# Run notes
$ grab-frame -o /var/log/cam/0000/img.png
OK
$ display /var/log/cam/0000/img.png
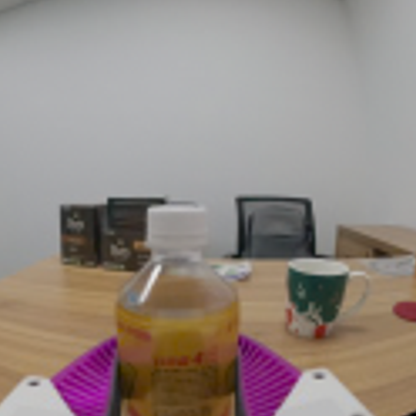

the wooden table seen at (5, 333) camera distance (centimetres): 28.1
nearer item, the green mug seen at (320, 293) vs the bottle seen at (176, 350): bottle
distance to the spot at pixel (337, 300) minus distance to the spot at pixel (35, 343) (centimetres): 5.0
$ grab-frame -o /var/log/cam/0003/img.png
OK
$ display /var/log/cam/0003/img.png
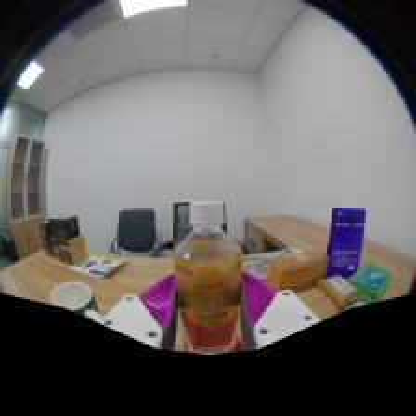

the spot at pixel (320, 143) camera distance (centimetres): 83.9
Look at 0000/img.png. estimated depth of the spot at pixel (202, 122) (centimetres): 174.0
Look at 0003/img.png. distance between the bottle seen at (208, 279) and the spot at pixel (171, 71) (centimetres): 219.8
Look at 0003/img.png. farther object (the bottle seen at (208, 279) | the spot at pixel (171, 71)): spot at pixel (171, 71)
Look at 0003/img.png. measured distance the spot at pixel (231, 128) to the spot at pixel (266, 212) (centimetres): 95.5
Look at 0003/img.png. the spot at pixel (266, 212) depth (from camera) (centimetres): 165.0
